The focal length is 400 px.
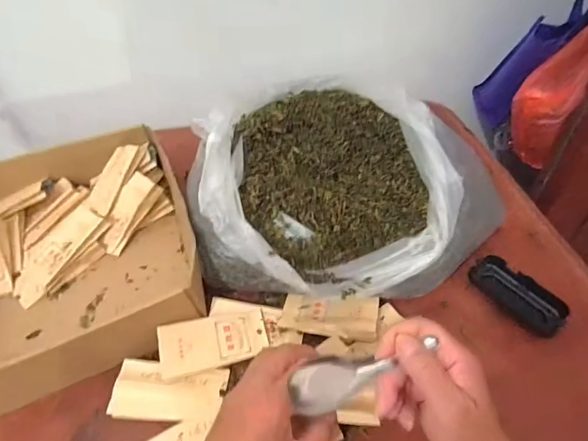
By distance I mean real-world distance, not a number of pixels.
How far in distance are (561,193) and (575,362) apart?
22.14 inches

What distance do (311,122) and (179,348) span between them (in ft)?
1.059

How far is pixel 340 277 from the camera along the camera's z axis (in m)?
0.418

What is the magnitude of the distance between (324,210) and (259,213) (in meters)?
0.085

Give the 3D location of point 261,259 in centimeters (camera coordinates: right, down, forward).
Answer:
(-3.2, 4.1, 41.4)

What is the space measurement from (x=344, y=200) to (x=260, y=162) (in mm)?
116

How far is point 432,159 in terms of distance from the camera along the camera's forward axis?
0.425 m

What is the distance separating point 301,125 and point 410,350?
1.116 ft

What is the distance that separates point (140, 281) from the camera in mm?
512

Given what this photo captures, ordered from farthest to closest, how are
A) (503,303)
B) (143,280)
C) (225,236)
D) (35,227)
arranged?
(35,227), (143,280), (503,303), (225,236)

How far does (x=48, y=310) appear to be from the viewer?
1.649 feet

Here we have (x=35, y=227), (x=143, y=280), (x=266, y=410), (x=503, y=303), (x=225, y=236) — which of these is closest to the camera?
(x=266, y=410)

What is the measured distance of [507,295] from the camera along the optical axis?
46.1 centimetres

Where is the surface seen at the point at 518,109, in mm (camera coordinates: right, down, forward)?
(362, -179, 613)

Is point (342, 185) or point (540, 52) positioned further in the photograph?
point (540, 52)

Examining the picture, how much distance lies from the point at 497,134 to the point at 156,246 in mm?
681

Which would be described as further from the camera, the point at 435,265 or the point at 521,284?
the point at 521,284

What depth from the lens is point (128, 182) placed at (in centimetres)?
57.1

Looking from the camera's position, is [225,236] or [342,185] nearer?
[225,236]

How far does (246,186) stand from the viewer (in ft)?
1.510

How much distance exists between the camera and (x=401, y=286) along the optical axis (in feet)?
1.369

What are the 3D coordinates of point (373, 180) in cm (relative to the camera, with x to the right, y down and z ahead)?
(10.5, -5.3, 51.4)

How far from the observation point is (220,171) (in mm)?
428
